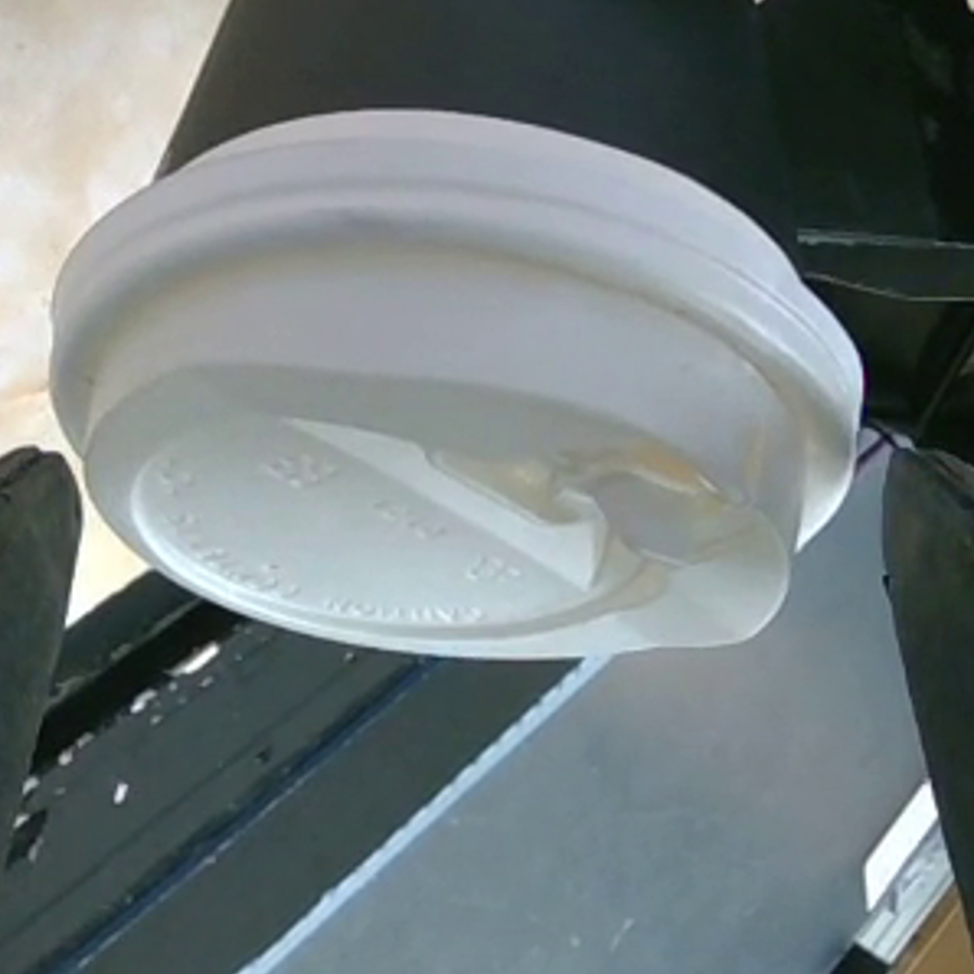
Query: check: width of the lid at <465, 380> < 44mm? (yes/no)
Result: no
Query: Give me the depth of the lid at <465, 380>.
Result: 5.3in
